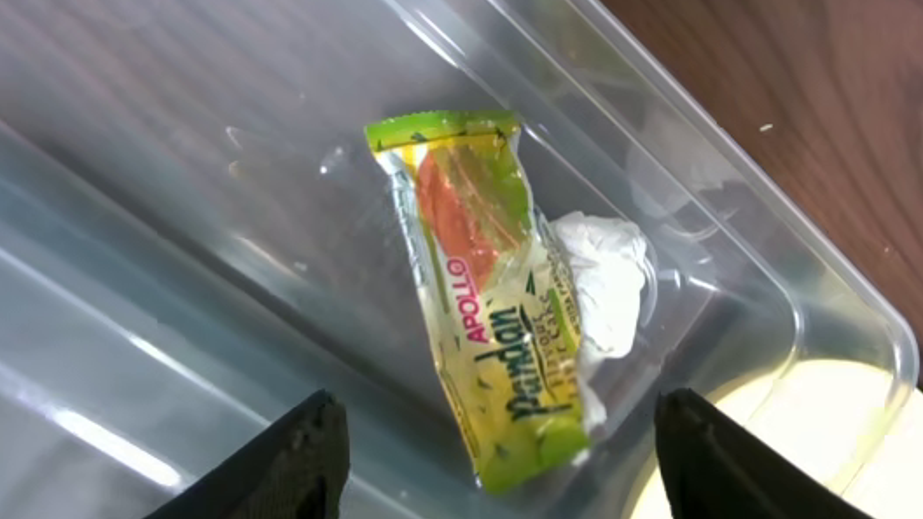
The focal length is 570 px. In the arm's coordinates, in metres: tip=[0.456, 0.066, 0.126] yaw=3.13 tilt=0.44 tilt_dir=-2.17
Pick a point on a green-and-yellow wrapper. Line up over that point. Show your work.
Green-and-yellow wrapper: at (485, 297)
Going straight down, the gripper lands at: (416, 287)
Gap right in the image ≈ 0.023 m
Gap up in the image ≈ -0.004 m
Image right, in the arm's axes = (cos(yaw), sin(yaw)) = (cos(3.13), sin(3.13)) = (-1.000, 0.012)
Image up, in the arm's axes = (-sin(yaw), cos(yaw)) = (-0.012, -1.000)
Move = gap right * image right + gap up * image up = 0.023 * (-1.000, 0.012) + (-0.004) * (-0.012, -1.000) = (-0.023, 0.004) m
Target = tip + move = (0.456, 0.066) + (-0.023, 0.004) = (0.433, 0.070) m
Distance to move = sqrt((-0.023)^2 + 0.004^2) = 0.023 m
Lined up already (within 0.02 m)? 0.023 >= 0.02, so no
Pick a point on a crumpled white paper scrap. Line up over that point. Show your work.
Crumpled white paper scrap: at (607, 282)
Going straight down, the gripper lands at: (416, 287)
Gap right in the image ≈ 0.069 m
Gap up in the image ≈ 0.001 m
Image right, in the arm's axes = (cos(yaw), sin(yaw)) = (cos(3.13), sin(3.13)) = (-1.000, 0.012)
Image up, in the arm's axes = (-sin(yaw), cos(yaw)) = (-0.012, -1.000)
Move = gap right * image right + gap up * image up = 0.069 * (-1.000, 0.012) + 0.001 * (-0.012, -1.000) = (-0.069, 0.000) m
Target = tip + move = (0.456, 0.066) + (-0.069, 0.000) = (0.387, 0.066) m
Distance to move = sqrt((-0.069)^2 + 0.000^2) = 0.069 m
Lined up already (within 0.02 m)? 0.069 >= 0.02, so no
